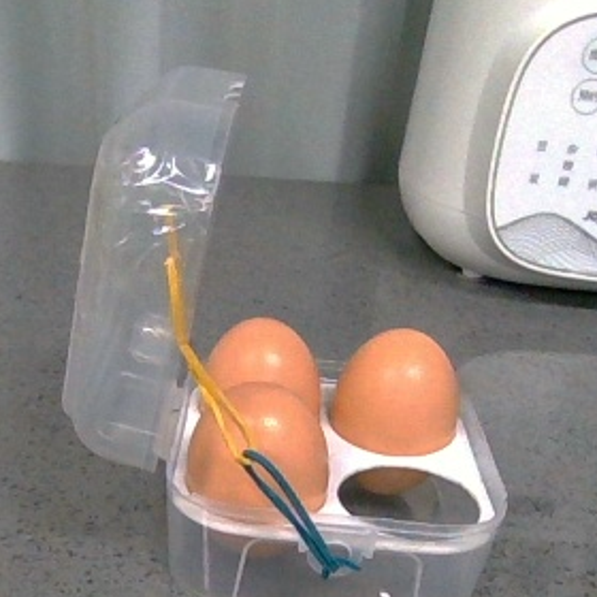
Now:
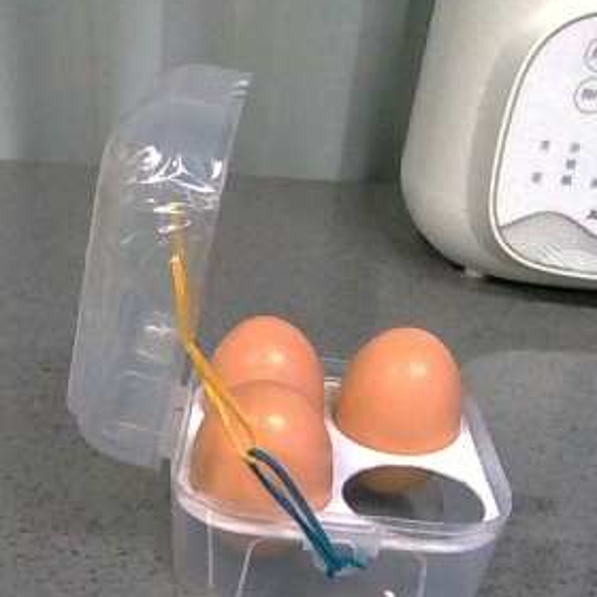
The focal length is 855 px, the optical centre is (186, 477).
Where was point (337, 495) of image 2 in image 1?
[333, 497]
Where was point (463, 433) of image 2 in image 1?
[459, 435]
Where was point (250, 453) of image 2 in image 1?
[245, 454]
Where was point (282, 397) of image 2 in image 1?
[277, 399]
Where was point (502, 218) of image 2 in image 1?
[499, 219]
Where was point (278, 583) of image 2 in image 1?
[273, 584]
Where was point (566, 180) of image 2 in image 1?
[563, 181]
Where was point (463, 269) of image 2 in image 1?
[461, 270]
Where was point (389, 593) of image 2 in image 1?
[384, 595]
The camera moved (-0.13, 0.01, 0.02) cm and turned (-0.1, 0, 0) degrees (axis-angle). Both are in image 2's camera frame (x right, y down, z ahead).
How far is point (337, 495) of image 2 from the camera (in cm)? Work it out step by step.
Same point in image 1: (333, 497)
Lens distortion: small
With the camera's turn undone = (333, 497) rotated by (0.1, 0, 0) degrees = (333, 496)
Shift in x = 333 - 337 = -4 px, too small to triangulate
Depth: about 24.7 cm
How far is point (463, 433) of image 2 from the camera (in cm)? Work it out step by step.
Same point in image 1: (459, 435)
Lens distortion: small
With the camera's turn undone = (459, 435) rotated by (0.1, 0, 0) degrees = (459, 434)
Shift in x = 459 - 463 = -4 px, too small to triangulate
Depth: about 28.1 cm
